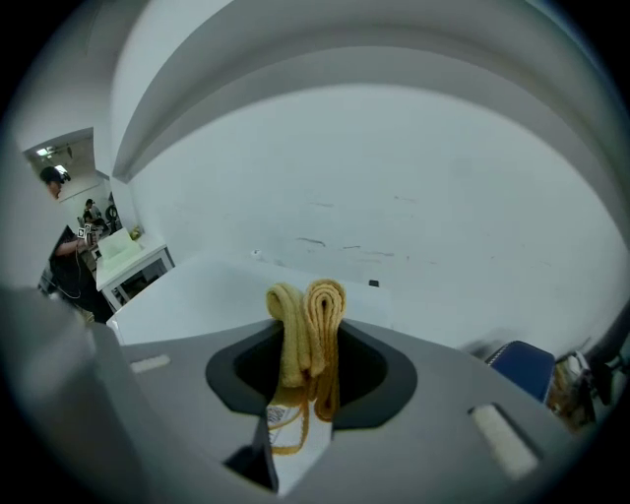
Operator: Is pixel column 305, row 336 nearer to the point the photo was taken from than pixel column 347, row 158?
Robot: yep
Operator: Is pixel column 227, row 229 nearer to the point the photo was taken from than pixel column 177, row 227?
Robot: yep
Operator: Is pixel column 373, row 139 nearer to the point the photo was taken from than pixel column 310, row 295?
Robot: nope
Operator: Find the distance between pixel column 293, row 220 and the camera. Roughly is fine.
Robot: 37 cm
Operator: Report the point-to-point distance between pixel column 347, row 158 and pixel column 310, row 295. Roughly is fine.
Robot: 28 cm
